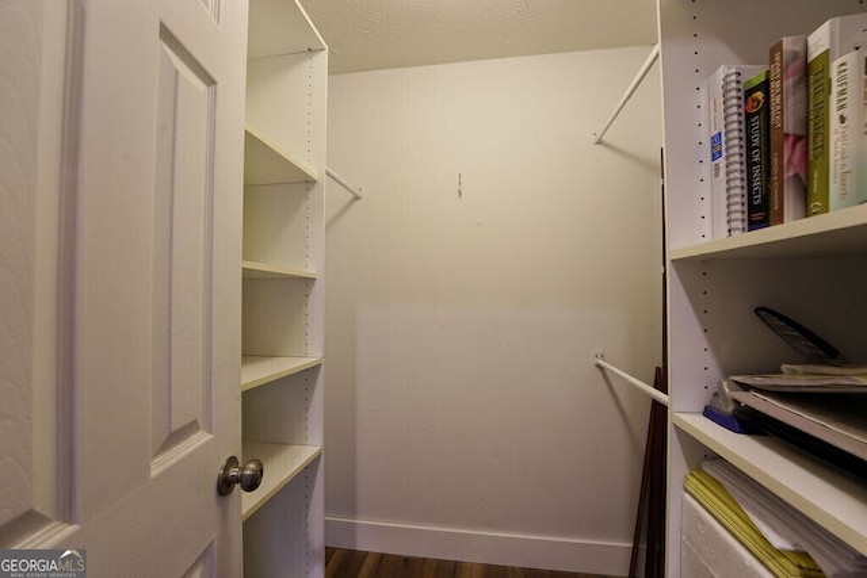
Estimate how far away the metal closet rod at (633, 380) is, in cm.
140.6
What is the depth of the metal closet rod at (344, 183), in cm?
158.7
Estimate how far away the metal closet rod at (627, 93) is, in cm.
108.7
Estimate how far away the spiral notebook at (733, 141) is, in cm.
66.5
